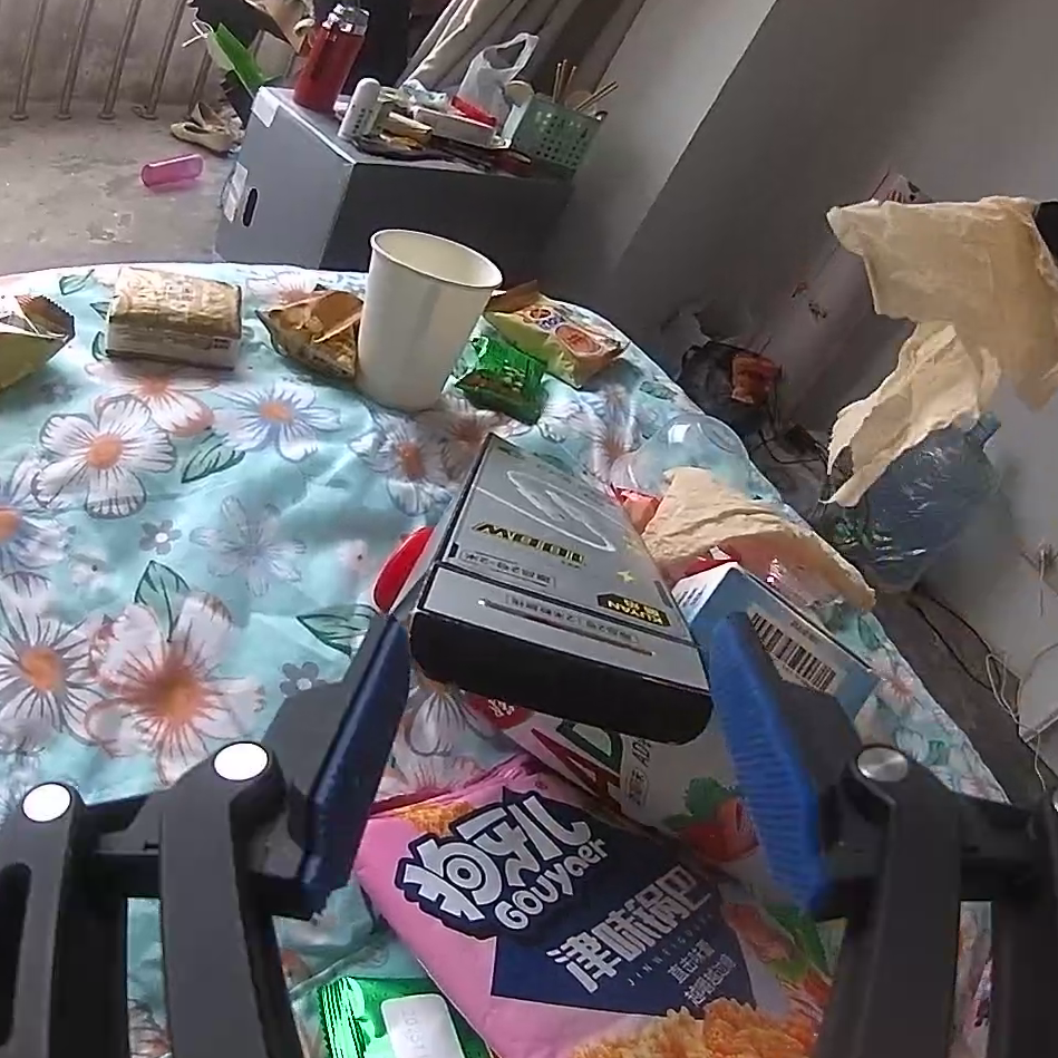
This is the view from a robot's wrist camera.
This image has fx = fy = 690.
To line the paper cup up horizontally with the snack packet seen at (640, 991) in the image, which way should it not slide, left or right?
left
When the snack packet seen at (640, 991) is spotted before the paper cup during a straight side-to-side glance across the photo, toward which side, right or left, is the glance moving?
left
